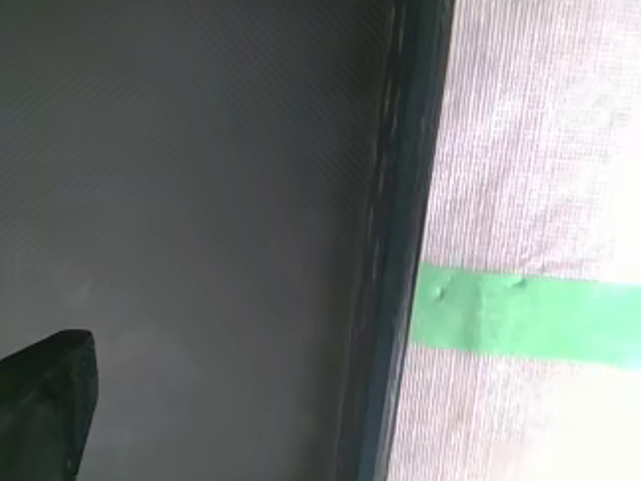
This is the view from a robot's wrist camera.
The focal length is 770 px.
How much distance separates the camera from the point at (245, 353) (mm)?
174
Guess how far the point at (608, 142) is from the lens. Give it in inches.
6.1
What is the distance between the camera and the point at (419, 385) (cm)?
17.5
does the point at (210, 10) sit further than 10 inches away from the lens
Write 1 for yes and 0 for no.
0
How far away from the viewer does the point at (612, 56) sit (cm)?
15.0
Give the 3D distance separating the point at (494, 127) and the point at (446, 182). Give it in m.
0.015
